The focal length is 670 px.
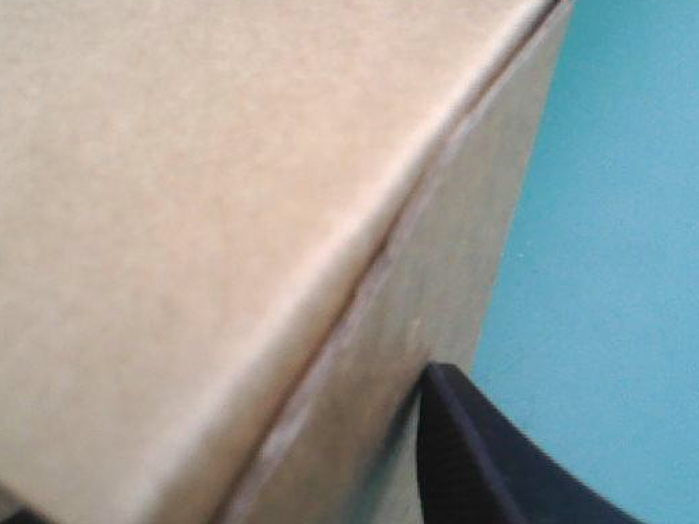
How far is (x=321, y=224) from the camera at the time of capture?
0.068m

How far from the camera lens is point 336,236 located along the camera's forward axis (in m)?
0.067

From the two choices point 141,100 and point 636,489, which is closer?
point 141,100

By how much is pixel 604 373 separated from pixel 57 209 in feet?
0.741

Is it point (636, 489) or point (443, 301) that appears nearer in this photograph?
point (443, 301)

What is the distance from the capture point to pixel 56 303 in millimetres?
61

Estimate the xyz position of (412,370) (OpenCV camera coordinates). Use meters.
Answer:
(0.010, 0.018, 0.110)

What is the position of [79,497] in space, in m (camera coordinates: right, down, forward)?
(-0.021, 0.018, 0.052)

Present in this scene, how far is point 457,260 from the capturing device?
11.0 cm

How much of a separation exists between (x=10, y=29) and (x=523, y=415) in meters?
0.210

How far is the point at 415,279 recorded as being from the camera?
86mm

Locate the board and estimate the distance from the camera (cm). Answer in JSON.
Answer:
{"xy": [157, 210], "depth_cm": 6.9}

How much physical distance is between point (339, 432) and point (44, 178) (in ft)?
0.145

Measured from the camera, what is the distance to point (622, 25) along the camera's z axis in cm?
33.3

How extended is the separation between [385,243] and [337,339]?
0.012 meters

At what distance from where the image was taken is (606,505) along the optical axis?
0.079 m

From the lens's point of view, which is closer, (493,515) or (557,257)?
(493,515)

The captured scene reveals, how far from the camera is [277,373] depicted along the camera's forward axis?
0.061 meters
